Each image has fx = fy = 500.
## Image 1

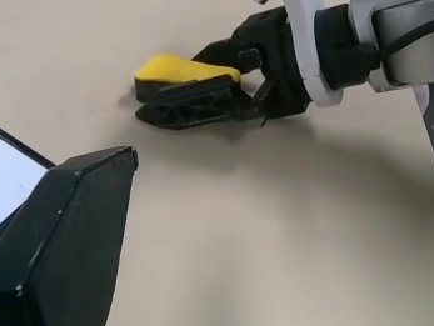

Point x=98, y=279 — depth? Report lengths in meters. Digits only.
0.083
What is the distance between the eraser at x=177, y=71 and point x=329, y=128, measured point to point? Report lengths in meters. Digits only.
0.114
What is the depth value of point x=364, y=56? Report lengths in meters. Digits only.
0.272
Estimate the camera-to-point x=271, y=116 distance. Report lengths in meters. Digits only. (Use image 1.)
0.324
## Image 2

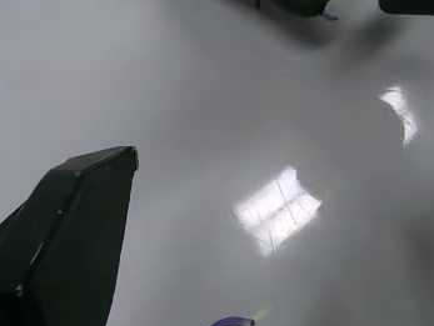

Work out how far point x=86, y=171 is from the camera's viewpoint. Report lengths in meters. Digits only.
0.081
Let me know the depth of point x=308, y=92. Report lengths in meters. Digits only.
0.180
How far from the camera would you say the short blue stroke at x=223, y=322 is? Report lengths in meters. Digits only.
0.139
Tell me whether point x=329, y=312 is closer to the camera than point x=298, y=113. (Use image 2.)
yep
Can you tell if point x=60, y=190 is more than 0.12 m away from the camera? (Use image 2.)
nope
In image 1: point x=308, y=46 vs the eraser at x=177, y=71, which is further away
eraser at x=177, y=71
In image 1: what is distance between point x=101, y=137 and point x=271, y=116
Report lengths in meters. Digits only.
0.114
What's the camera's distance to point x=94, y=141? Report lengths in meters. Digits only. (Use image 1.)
0.332
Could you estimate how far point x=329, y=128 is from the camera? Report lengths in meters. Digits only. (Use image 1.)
0.347
